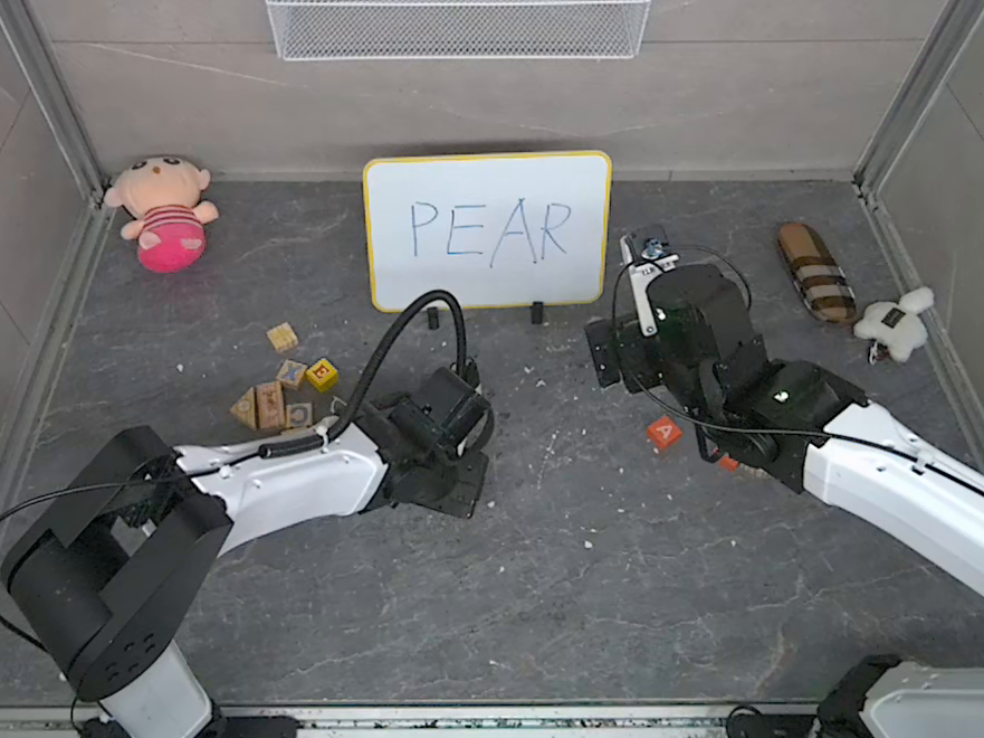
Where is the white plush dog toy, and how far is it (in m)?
(896, 329), 1.026 m
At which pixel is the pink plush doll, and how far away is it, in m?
(162, 198), 1.118 m
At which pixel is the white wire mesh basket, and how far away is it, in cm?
(321, 1), 95.6 cm
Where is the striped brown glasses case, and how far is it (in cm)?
(819, 281), 107.9 cm
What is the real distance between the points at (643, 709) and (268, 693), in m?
0.364
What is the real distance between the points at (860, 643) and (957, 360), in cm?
45.3
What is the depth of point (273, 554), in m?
0.880
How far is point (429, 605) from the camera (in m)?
0.847
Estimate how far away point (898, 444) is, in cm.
52.7
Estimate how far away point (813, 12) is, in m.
1.052
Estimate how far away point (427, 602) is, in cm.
84.8
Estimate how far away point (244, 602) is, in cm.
84.9
